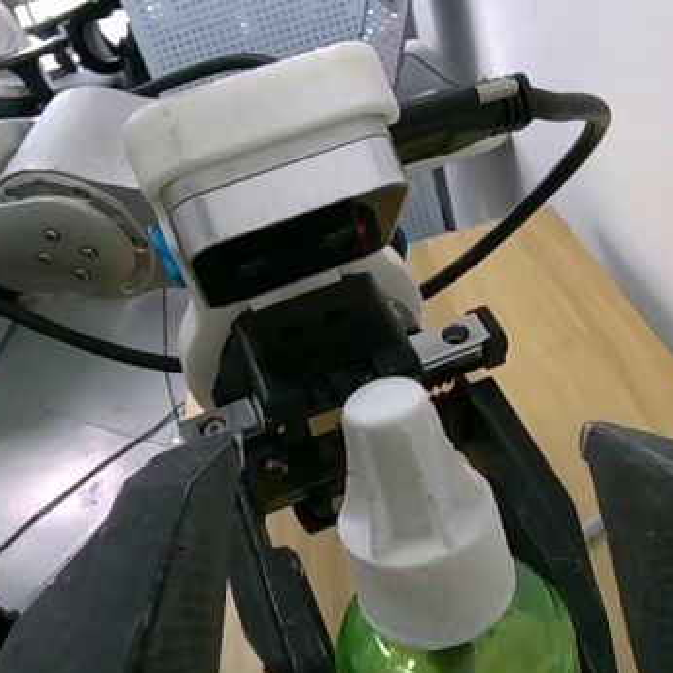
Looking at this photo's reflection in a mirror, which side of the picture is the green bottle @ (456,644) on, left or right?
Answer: left
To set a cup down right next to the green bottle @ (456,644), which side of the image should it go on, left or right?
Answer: right
